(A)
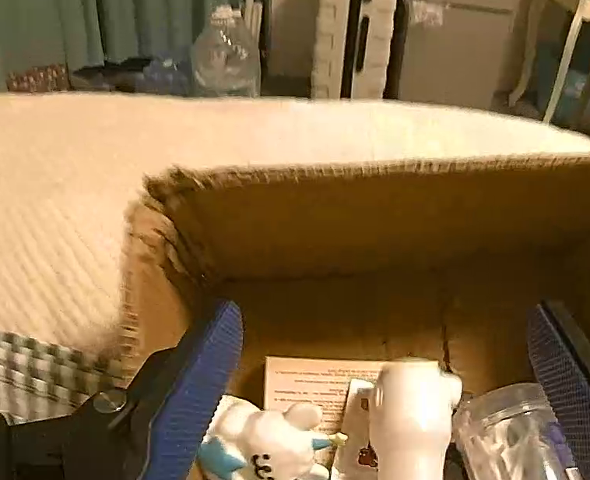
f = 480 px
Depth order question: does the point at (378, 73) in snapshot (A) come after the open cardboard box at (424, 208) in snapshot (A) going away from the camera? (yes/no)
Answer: yes
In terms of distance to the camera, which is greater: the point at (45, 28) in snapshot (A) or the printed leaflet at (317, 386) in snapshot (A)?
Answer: point at (45, 28) in snapshot (A)
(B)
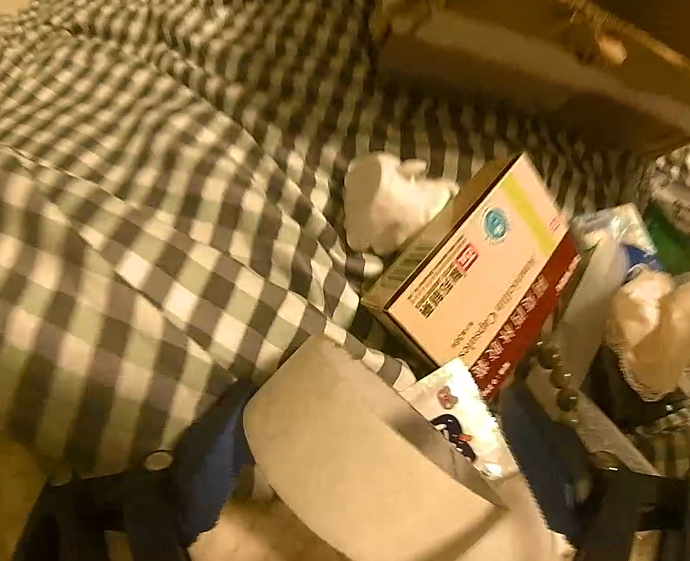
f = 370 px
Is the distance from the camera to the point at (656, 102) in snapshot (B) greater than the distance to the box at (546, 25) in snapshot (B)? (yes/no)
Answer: yes
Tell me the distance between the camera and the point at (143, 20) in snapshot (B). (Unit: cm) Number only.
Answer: 21.4
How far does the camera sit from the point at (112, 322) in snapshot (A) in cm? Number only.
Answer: 29.0
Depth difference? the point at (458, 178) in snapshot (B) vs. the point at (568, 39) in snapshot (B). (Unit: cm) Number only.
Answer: 8.9
